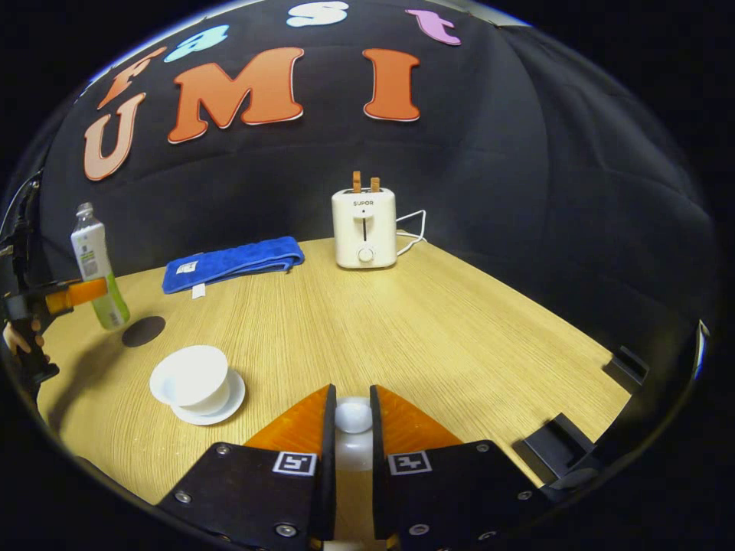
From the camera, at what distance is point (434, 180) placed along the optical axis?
2.355 feet

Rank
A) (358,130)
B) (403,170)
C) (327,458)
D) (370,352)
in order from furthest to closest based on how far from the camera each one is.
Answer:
(403,170)
(358,130)
(370,352)
(327,458)

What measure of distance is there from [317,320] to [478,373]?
0.711ft

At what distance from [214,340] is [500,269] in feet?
2.688

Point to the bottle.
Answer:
(99,267)

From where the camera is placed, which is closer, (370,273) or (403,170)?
(370,273)

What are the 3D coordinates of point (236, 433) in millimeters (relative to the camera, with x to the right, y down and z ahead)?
(-107, 152, 143)

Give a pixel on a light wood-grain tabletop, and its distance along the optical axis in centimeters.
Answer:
(439, 321), 31.1 centimeters

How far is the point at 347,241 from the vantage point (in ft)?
1.542

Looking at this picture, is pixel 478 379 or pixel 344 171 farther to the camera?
pixel 344 171

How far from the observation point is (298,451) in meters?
0.072

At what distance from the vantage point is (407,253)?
23.10 inches

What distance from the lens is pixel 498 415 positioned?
158 mm

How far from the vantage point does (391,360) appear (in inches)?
9.58

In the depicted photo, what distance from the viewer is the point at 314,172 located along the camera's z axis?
23.41 inches

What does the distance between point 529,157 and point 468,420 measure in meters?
0.829

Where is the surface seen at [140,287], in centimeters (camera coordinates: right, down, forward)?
(-58.6, 2.9, 42.8)

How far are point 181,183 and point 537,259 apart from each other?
1.097m

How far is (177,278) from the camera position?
1.421 feet
